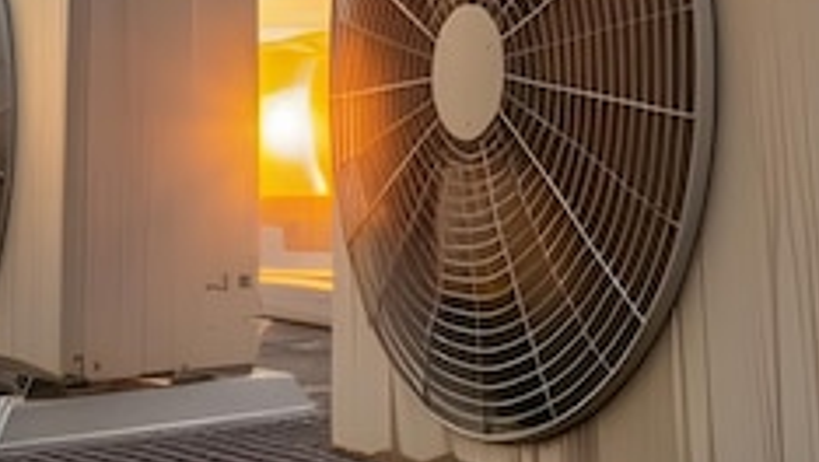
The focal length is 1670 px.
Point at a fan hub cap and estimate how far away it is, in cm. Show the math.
Pixel: (467, 71)
Edges: (467, 138), (470, 5)
Span in the image = sqrt((470 - 467)**2 + (138 - 5)**2) = 133 px
Actual span ~ 10.9 cm
Distance = focal length * actual span / span in the image = 1670 * 10.9 / 133 = 136.9 cm
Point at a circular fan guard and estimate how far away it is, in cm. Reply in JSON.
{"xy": [519, 75], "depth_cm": 130.8}
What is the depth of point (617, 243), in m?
1.230
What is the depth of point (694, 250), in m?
1.190
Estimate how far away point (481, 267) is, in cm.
135.8
